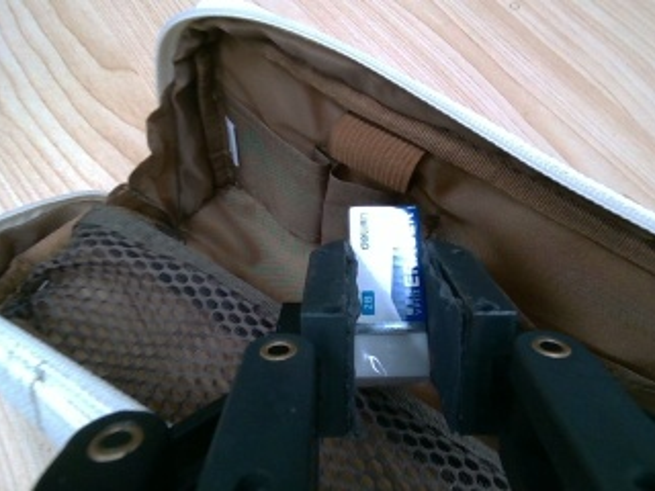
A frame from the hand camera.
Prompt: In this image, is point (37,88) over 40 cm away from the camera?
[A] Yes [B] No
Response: [B] No

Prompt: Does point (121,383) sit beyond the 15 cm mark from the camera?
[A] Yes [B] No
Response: [B] No

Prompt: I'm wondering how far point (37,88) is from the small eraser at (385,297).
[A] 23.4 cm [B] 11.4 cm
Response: [A] 23.4 cm

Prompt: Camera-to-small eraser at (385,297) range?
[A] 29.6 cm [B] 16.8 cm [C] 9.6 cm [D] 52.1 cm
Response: [C] 9.6 cm

